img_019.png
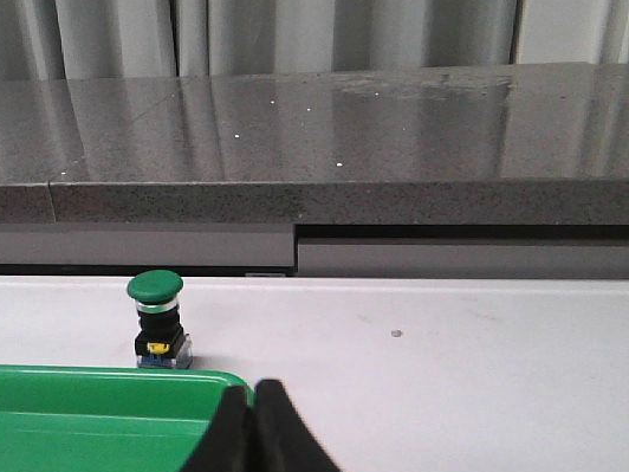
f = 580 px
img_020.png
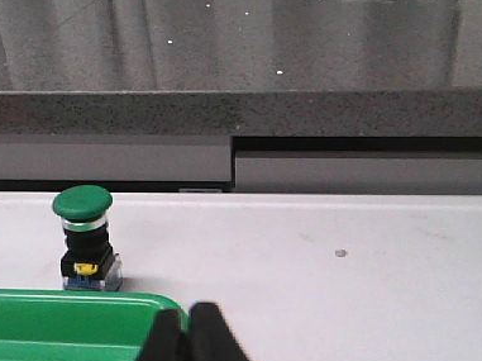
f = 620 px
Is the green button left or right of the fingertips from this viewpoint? left
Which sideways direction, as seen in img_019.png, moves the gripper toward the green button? left
